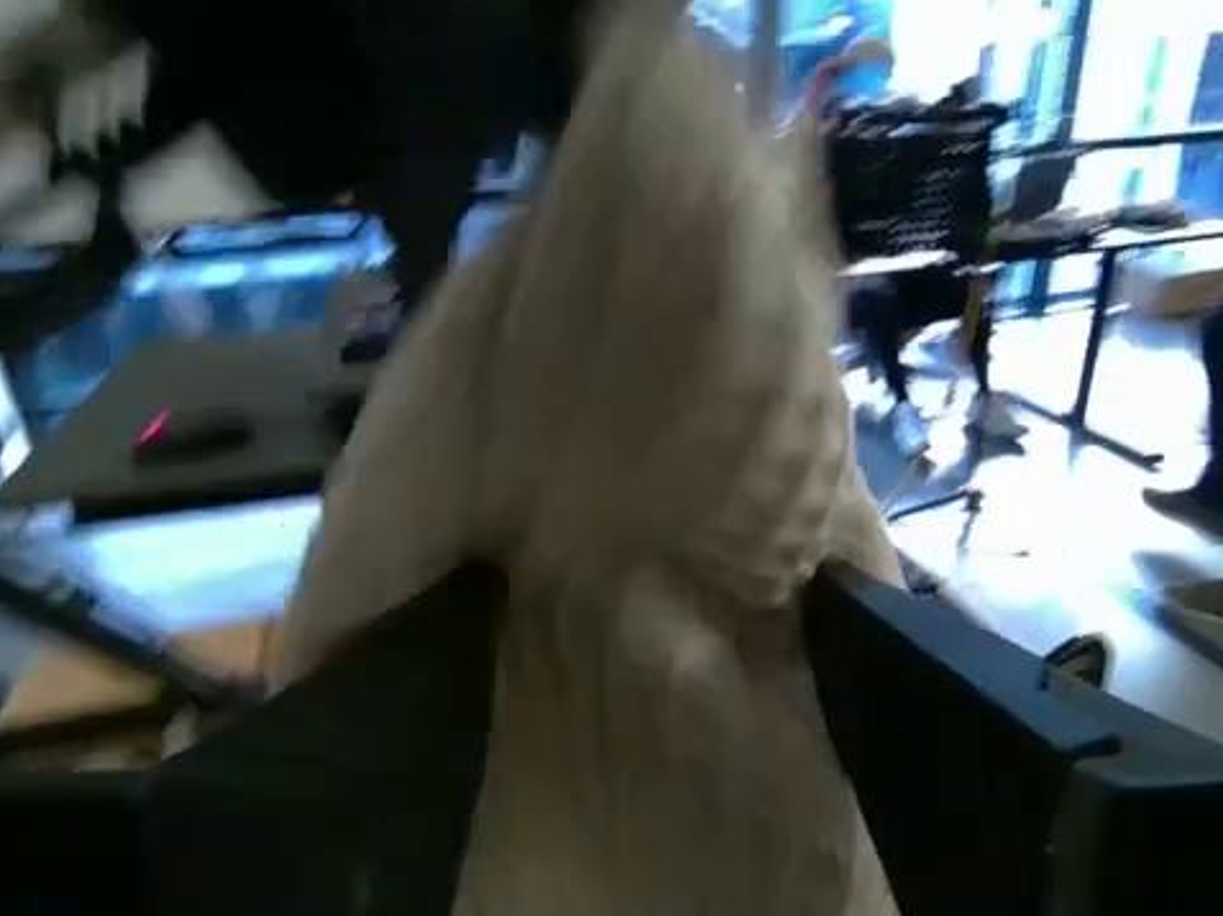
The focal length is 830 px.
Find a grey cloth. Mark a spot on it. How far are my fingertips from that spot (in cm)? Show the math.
Where the fingertips would meet: at (668, 599), depth ≈ 10.9 cm
Grey cloth: at (623, 482), depth ≈ 9.5 cm
Ahead = object depth − fingertip depth = 9.5 − 10.9 = -1.4 cm
Right of the fingertips ≈ -0.7 cm
Down from the fingertips ≈ -1.6 cm
Total distance = √(ahead² + right² + down²) = √((-1.4)² + (-0.7)² + (-1.6)²) = 2.2 cm
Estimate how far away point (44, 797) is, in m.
0.034
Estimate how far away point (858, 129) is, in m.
2.208
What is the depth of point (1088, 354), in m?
3.088
